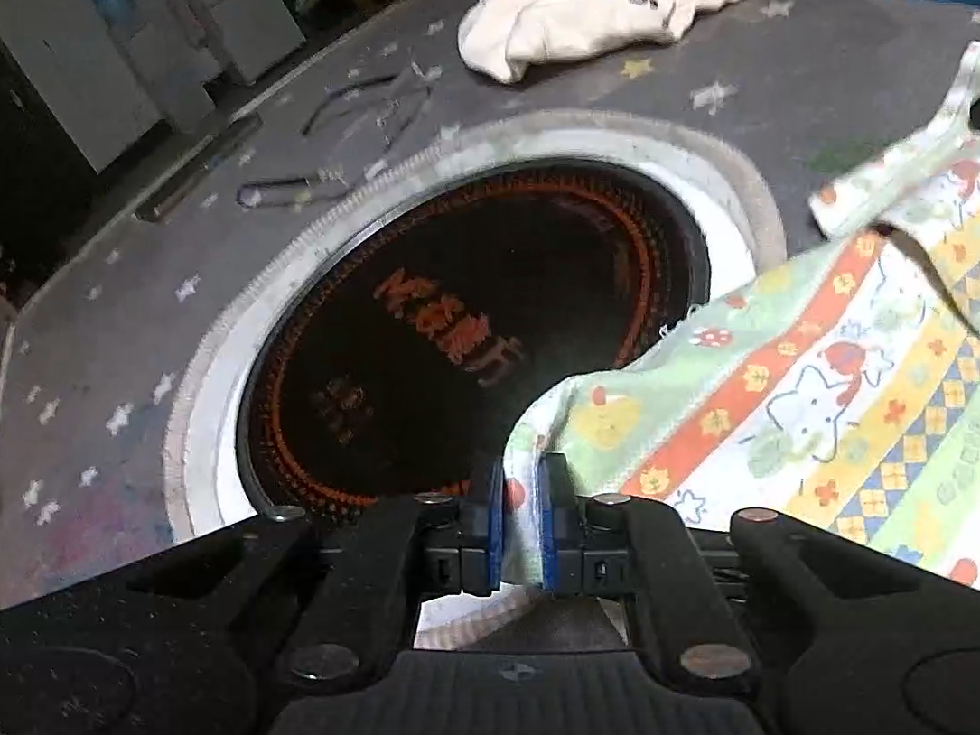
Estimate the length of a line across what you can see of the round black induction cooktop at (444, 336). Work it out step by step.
Physical size ≈ 23.7 cm
Edges: (244, 487), (653, 180)
Size in the image = √((653 - 244)² + (487 - 180)²) = 511 px
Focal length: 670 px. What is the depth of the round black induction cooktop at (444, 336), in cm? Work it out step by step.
Distance = focal length × physical size / size in the image = 670 × 23.7 / 511 = 31.1 cm
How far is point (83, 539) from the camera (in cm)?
29.5
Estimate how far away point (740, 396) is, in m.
0.18
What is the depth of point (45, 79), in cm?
344.8
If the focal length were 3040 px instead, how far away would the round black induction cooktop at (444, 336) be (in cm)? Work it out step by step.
Distance = focal length × physical size / size in the image = 3040 × 23.7 / 511 = 141.0 cm
